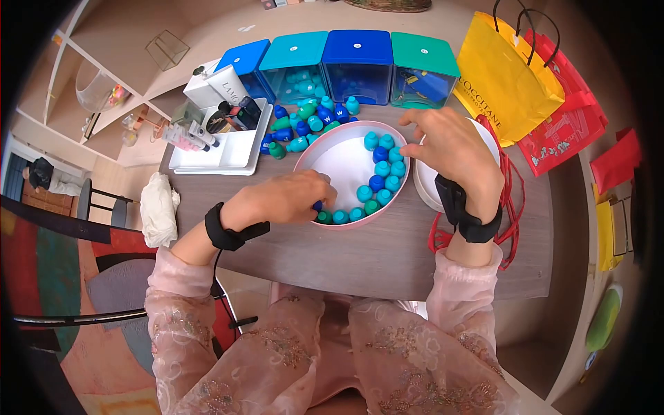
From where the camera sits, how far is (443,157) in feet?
0.553

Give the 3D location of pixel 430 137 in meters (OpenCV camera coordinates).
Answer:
(0.104, -0.076, 0.178)

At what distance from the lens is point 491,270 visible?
194 millimetres

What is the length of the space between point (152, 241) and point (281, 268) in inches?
12.71

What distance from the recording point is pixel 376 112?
391mm

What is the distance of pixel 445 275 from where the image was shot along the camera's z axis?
23.4cm

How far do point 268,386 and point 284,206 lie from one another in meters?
0.202

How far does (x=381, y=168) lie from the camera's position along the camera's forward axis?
0.325 meters

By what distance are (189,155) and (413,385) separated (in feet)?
2.060

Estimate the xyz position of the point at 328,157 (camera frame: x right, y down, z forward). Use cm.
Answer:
(0.9, -11.0, 38.4)

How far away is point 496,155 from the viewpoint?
29.5 centimetres

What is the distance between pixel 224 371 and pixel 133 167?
2.037 metres

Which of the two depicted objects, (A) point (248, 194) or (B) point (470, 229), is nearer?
(B) point (470, 229)

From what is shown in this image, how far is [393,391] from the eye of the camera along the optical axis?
0.554 ft

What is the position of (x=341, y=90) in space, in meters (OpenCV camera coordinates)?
(0.037, -0.266, 0.393)

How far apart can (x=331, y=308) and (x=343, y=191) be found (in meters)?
0.268

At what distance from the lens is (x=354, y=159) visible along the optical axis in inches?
14.57

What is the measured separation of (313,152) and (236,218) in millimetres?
189

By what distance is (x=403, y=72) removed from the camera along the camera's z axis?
33.4 cm
